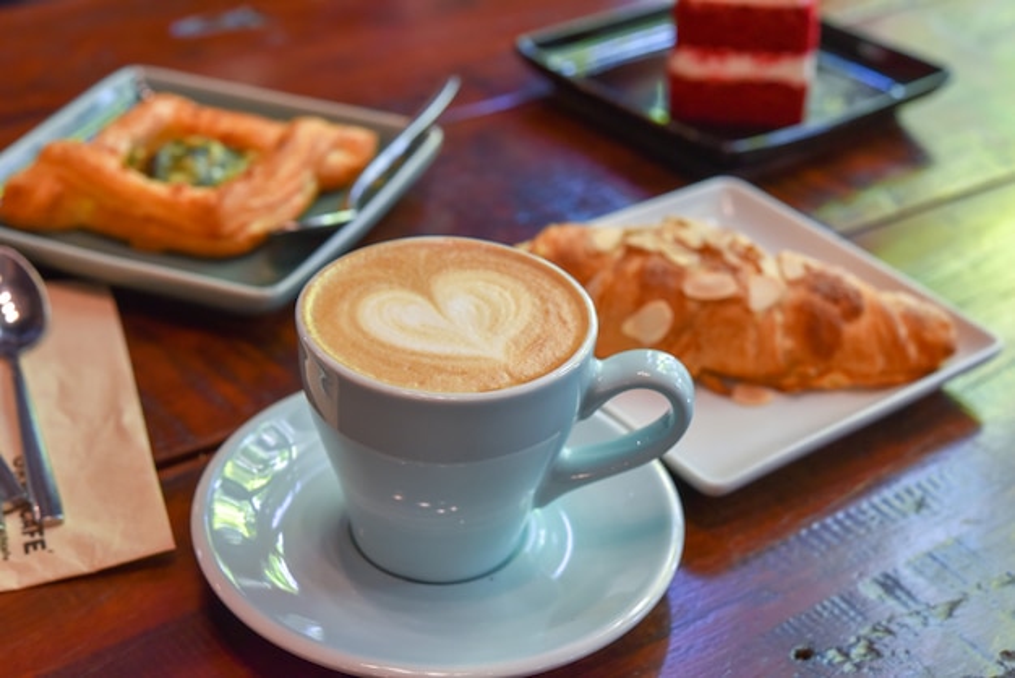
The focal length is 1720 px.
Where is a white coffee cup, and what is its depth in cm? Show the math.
Position in the image: (462, 396)
Endpoints: (300, 351), (670, 448)
Size in the image = √((670 − 300)² + (448 − 351)²) = 383 px
Physical size ≈ 11.3 cm
Depth = focal length × physical size / size in the image = 1720 × 11.3 / 383 = 50.7 cm
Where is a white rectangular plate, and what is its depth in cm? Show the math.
Position in the image: (788, 417)
Endpoints: (766, 193), (785, 463)
Size in the image = √((785 − 766)² + (463 − 193)²) = 271 px
Physical size ≈ 9.7 cm
Depth = focal length × physical size / size in the image = 1720 × 9.7 / 271 = 61.6 cm
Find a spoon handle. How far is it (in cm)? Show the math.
Position in the image: (36, 456)
Endpoints: (13, 357), (51, 524)
Size in the image = √((51 − 13)² + (524 − 357)²) = 171 px
Physical size ≈ 5.5 cm
Depth = focal length × physical size / size in the image = 1720 × 5.5 / 171 = 55.3 cm
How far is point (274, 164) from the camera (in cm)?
73.1
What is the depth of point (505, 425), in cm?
49.3
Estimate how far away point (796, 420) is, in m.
0.616
